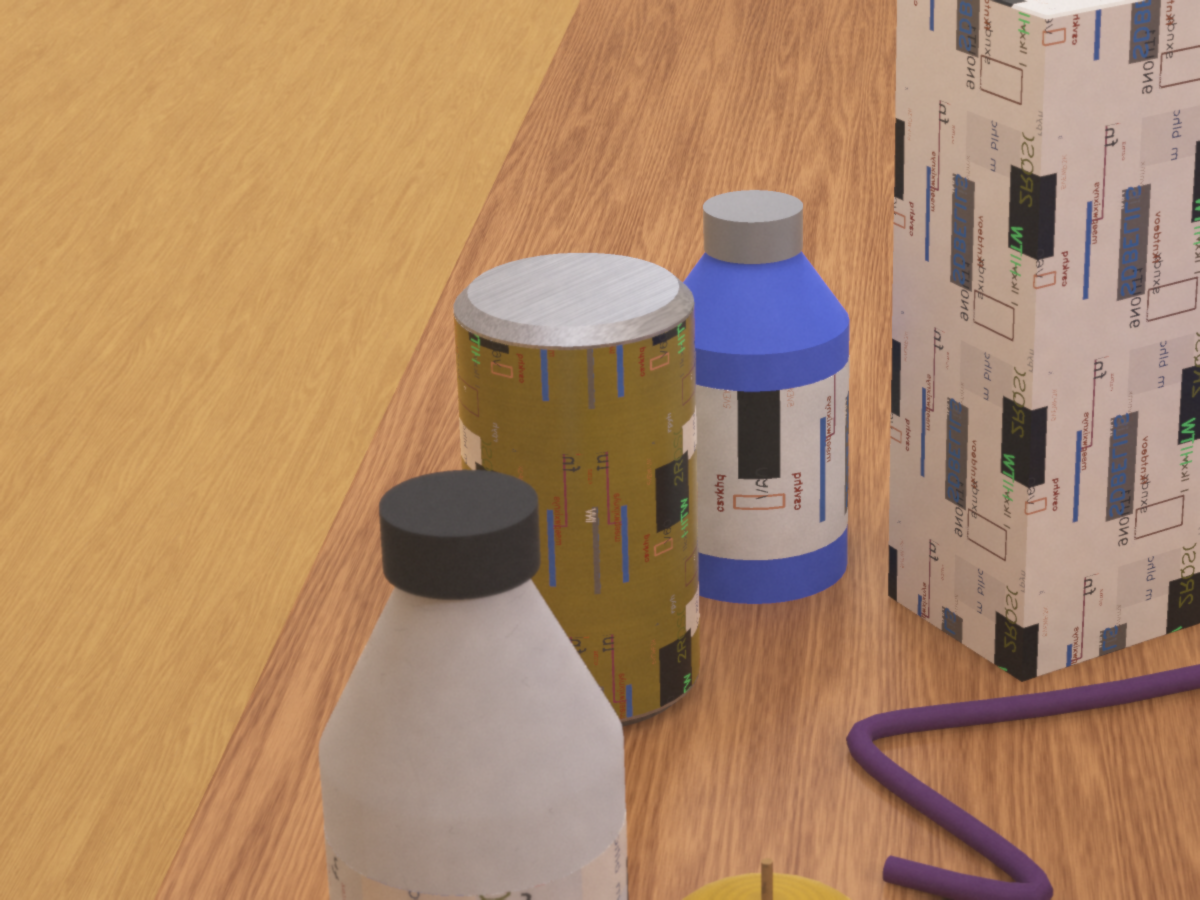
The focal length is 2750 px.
how much farther is the spot at pixel <942, 783> compared to the bottle at pixel <470, 719>
Options: 132 mm | 232 mm
Answer: 232 mm
Let me check the distance from the spot at pixel <861, 617> to the bottle at pixel <470, 719>.
Options: 734 mm | 1590 mm | 157 mm | 339 mm
Answer: 339 mm
The spot at pixel <594, 712> and the can at pixel <596, 454>: which of them is farther from the lens?
Options: the can at pixel <596, 454> | the spot at pixel <594, 712>
Answer: the can at pixel <596, 454>
Checking: how far is the spot at pixel <452, 453> from my camera right now?
Options: 957 mm | 537 mm | 301 mm
Answer: 957 mm
Distance between the can at pixel <596, 454> and the spot at pixel <807, 516> please
Options: 120 mm | 78 mm
Answer: 120 mm
what is distance of the spot at pixel <807, 516> to the camera
Options: 838 mm | 534 mm | 340 mm
Answer: 838 mm
The spot at pixel <555, 528> — depth?
Options: 747 mm | 205 mm | 108 mm | 391 mm
Answer: 747 mm
